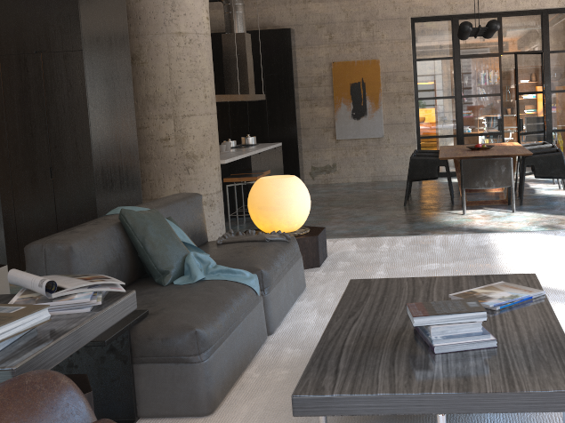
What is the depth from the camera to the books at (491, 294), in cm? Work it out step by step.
Edge pixels: (449, 296), (545, 293)
True size across the view ~ 40.9 cm
Size in the image = sqrt((545 - 449)**2 + (296 - 293)**2) = 96 px
Focal length ~ 790 px
Distance = focal length * true size / size in the image = 790 * 40.9 / 96 = 336.6 cm
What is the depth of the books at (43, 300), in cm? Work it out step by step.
Edge pixels: (13, 296), (100, 299)
True size across the view ~ 29.0 cm
Size in the image = sqrt((100 - 13)**2 + (299 - 296)**2) = 87 px
Distance = focal length * true size / size in the image = 790 * 29.0 / 87 = 263.3 cm
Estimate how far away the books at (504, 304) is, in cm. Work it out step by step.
Edge pixels: (451, 298), (545, 297)
True size across the view ~ 40.1 cm
Size in the image = sqrt((545 - 451)**2 + (298 - 297)**2) = 94 px
Distance = focal length * true size / size in the image = 790 * 40.1 / 94 = 337.0 cm
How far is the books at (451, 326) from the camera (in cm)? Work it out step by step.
Edge pixels: (412, 324), (487, 317)
True size across the view ~ 27.3 cm
Size in the image = sqrt((487 - 412)**2 + (324 - 317)**2) = 75 px
Distance = focal length * true size / size in the image = 790 * 27.3 / 75 = 287.6 cm
